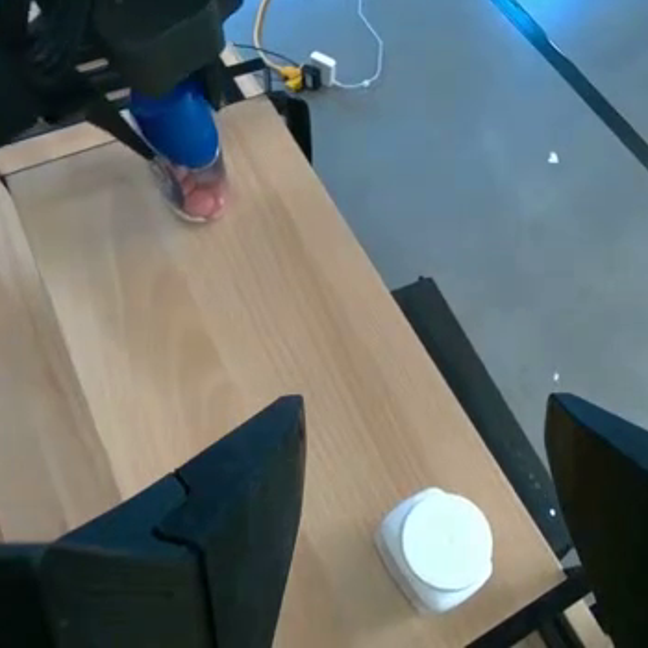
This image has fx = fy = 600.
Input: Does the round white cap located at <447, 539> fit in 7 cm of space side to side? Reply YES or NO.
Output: YES
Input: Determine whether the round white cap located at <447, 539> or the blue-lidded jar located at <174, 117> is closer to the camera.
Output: The round white cap
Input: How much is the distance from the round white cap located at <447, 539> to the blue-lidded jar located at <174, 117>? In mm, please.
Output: 264 mm
